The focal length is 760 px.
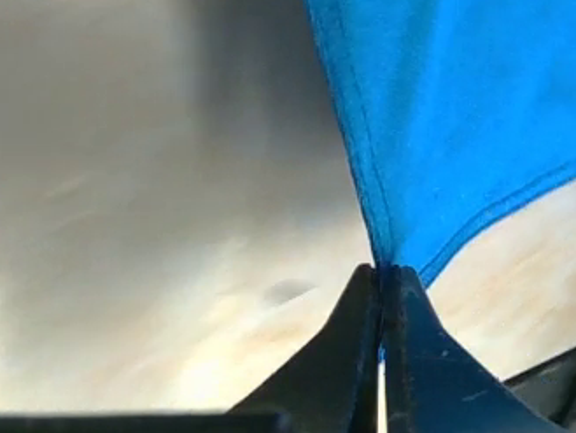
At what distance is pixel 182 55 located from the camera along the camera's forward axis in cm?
12.7

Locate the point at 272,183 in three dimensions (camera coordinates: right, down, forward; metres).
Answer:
(-0.003, -0.007, 0.157)

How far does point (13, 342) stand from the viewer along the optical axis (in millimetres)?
140

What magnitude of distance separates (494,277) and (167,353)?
0.12m

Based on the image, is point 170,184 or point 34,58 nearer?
point 34,58

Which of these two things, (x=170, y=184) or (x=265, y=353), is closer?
(x=170, y=184)

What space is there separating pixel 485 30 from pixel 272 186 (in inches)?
2.41

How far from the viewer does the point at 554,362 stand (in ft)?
1.09

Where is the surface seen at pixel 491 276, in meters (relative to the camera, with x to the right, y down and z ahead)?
(0.066, 0.019, 0.241)

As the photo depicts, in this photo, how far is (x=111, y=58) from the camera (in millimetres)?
120

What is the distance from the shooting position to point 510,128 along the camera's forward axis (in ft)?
0.64

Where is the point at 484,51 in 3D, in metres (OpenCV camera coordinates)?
(0.046, -0.039, 0.172)

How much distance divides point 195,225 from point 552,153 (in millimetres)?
119

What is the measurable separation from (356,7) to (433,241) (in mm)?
68

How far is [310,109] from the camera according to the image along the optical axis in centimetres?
15.1

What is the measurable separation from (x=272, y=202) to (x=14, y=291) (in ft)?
0.17

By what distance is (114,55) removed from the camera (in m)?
0.12

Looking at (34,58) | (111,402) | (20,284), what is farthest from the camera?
(111,402)

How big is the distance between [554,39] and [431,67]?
47mm

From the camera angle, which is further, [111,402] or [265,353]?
[265,353]

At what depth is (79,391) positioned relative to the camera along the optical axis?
15.8 centimetres

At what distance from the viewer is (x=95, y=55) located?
0.12 meters

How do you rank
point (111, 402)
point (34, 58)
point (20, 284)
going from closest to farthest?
1. point (34, 58)
2. point (20, 284)
3. point (111, 402)
